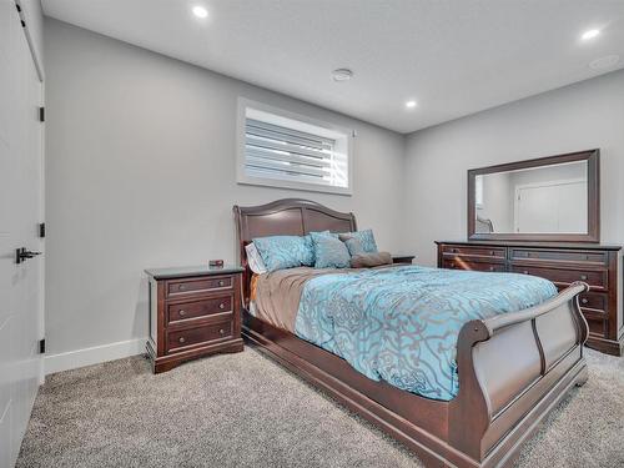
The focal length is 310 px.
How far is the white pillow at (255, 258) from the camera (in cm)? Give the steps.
Endpoints: (247, 244), (261, 274)
Actual size ≈ 33.2 cm
Apparent size = √((261 - 247)² + (274 - 244)²) = 33 px
Distance from the camera = focal length × actual size / apparent size = 310 × 33.2 / 33 = 311.9 cm
